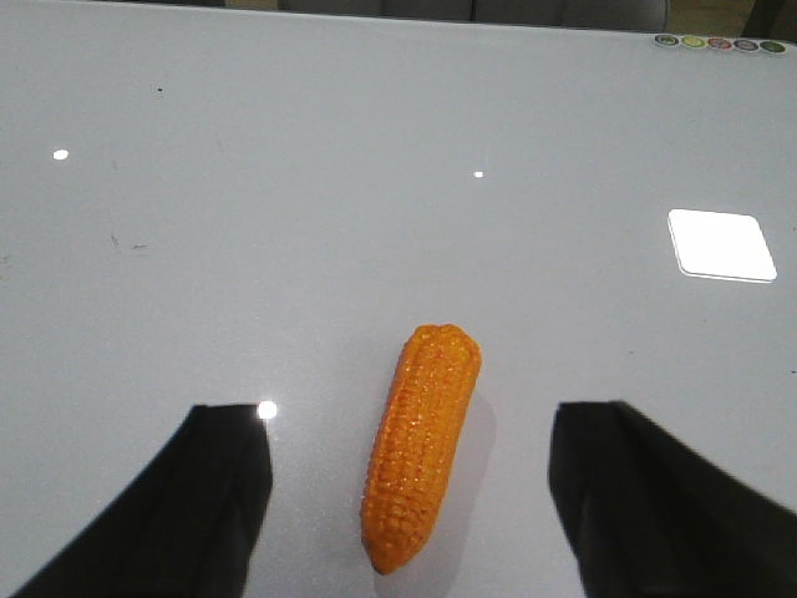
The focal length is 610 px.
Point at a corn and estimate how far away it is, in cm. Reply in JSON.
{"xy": [441, 358], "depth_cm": 33.7}
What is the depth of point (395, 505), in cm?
28.7
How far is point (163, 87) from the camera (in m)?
0.597
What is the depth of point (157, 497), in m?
0.086
